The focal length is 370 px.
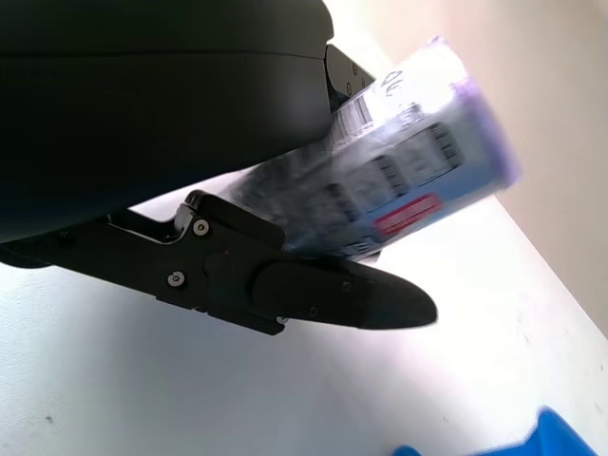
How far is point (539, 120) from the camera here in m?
0.495

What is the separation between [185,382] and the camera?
128 millimetres

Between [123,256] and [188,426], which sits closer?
[123,256]

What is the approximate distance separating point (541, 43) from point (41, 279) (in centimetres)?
57.7

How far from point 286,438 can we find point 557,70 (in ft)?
1.782

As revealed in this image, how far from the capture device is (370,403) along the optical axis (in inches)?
6.95

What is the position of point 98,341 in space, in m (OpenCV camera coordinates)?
(-0.065, 0.037, 0.118)

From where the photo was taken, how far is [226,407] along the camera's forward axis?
132 mm

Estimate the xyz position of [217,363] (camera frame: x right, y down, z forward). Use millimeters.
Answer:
(-32, 52, 138)

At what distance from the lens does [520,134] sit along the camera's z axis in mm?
510

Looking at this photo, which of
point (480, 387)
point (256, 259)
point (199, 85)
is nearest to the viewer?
point (199, 85)

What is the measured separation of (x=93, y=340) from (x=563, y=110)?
0.576 meters

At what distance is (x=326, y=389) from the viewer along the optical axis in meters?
0.163

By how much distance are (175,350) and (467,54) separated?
53.8 centimetres

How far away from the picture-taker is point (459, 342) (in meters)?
0.263

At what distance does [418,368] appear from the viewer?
0.709ft

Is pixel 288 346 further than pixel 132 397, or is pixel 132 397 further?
pixel 288 346

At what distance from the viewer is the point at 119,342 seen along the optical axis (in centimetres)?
12.1

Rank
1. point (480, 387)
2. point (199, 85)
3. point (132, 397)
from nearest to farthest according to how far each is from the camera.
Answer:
point (199, 85) → point (132, 397) → point (480, 387)

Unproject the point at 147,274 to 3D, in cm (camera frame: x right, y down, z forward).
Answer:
(-3.1, 1.0, 7.4)

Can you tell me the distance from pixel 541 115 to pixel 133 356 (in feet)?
1.836

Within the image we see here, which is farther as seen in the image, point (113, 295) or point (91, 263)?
point (113, 295)
